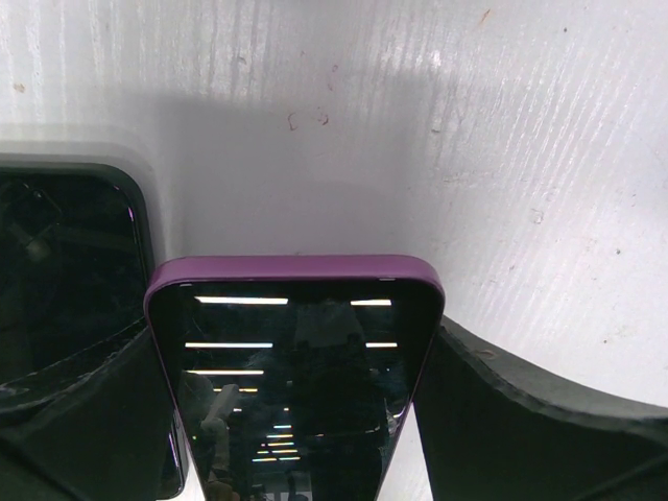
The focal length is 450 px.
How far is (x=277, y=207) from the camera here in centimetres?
14.0

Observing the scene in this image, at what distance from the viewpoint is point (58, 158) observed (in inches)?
5.09

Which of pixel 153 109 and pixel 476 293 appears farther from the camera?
pixel 476 293

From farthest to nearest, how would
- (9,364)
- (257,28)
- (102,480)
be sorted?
(9,364)
(257,28)
(102,480)

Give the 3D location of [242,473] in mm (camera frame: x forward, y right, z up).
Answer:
(150, -31, -76)

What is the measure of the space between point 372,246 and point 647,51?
0.301ft

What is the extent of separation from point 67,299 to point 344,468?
0.109 meters

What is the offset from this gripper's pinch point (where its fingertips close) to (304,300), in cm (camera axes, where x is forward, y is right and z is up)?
(-3.9, 0.5, 0.7)

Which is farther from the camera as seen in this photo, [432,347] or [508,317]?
[508,317]

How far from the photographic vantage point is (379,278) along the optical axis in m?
0.110

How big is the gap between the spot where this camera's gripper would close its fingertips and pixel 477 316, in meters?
0.064

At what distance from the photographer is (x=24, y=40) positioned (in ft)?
0.379

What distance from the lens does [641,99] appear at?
133 mm

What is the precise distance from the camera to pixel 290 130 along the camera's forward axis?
0.428ft

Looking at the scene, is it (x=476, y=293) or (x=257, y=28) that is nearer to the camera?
(x=257, y=28)

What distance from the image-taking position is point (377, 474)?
0.513 ft

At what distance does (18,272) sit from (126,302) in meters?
0.035

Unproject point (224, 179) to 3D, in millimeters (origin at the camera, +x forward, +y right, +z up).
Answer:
(135, -33, 22)

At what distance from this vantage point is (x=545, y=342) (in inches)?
6.64

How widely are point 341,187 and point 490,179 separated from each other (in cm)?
4.5

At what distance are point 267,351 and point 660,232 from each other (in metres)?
0.131

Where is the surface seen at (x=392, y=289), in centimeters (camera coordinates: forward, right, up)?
(11.2, 1.4, -1.0)

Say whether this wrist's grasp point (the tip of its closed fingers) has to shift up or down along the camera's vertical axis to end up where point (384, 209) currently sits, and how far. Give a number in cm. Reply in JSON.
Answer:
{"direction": "up", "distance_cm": 3.2}

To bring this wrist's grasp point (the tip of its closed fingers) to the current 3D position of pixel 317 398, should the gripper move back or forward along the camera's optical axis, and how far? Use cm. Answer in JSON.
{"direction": "back", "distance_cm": 1.9}

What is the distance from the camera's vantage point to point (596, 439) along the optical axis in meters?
0.062

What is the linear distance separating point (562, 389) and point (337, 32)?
9.9 cm

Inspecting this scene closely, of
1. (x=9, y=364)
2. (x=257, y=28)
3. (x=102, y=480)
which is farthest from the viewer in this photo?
(x=9, y=364)
